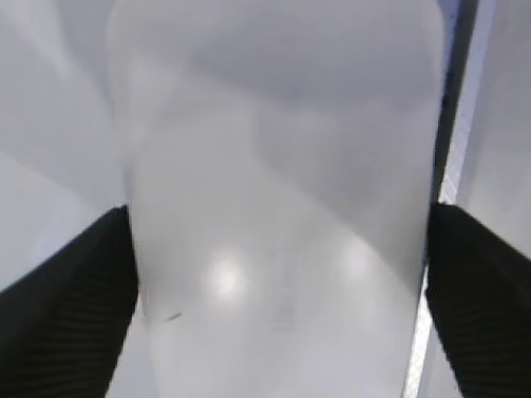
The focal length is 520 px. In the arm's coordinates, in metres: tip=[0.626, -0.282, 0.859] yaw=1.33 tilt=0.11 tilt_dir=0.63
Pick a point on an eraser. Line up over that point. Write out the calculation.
Eraser: at (279, 107)
Where the gripper would land: (281, 238)
Error right in the picture ≈ -0.001 m
Error up in the picture ≈ 0.036 m
Picture right, in the arm's axes = (cos(yaw), sin(yaw)) = (cos(1.33), sin(1.33)) = (0.238, 0.971)
Picture up, in the arm's axes = (-sin(yaw), cos(yaw)) = (-0.971, 0.238)
Move = error right × picture right + error up × picture up = -0.001 × (0.238, 0.971) + 0.036 × (-0.971, 0.238) = (-0.035, 0.008) m
Target = tip + move = (0.626, -0.282) + (-0.035, 0.008) = (0.591, -0.274) m
Distance to move = √((-0.035)² + 0.008²) = 0.036 m
Already lined up (within 0.02 m)? 0.036 ≥ 0.02, so no
